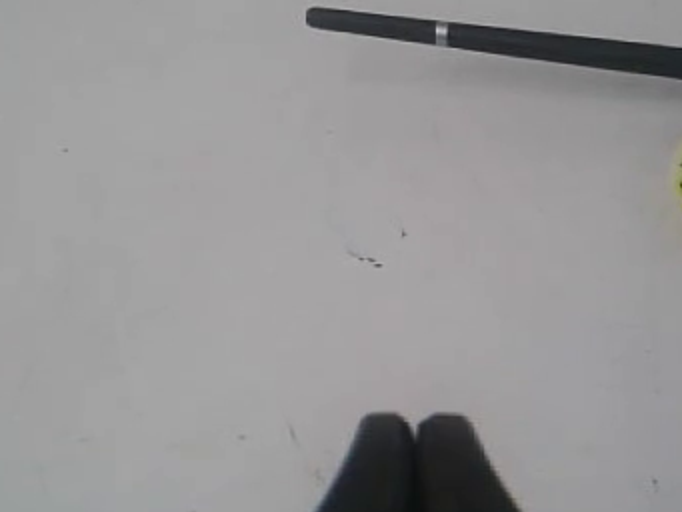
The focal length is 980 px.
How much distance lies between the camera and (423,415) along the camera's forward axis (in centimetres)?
27.8

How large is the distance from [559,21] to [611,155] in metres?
0.09

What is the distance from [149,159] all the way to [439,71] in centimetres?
12.0

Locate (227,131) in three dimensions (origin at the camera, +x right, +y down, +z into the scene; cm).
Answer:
(-4.5, -4.9, 39.1)

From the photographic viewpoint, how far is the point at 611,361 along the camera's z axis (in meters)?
0.28

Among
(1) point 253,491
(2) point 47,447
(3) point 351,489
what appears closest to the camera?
(3) point 351,489

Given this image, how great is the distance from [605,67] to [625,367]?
128 millimetres

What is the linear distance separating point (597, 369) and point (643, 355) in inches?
0.55

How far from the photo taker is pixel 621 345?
0.28 m

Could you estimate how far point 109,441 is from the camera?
0.29 m

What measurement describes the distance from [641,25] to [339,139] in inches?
5.23

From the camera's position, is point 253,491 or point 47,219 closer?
point 253,491

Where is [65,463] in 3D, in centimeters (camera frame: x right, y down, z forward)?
(-7.8, 5.9, 29.1)

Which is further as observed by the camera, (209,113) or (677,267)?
(209,113)

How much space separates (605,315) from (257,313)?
0.11m

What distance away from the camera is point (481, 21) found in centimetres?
41.4

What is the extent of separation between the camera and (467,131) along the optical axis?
0.36 meters

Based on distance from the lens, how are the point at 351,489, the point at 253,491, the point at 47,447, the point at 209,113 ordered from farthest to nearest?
the point at 209,113 → the point at 47,447 → the point at 253,491 → the point at 351,489

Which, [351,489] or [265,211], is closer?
[351,489]

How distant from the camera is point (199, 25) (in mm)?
452

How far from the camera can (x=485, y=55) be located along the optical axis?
1.297 ft

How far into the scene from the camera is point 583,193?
0.33 m

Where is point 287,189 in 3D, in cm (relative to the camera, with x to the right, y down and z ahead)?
(-2.0, -2.4, 35.9)
